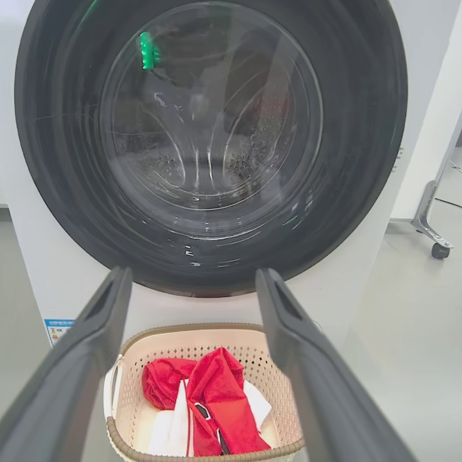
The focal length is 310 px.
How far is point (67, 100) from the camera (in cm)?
37.2
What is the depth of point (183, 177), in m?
0.468
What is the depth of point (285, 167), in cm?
45.9
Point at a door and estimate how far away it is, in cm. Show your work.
Position in the image: (58, 161)
Endpoints: (22, 148), (398, 148)
Span in pixels = 398 − 22 = 376 px
Physical span ≈ 46.0 cm
Depth = focal length × physical span / span in pixels = 310 × 46.0 / 376 = 37.9 cm
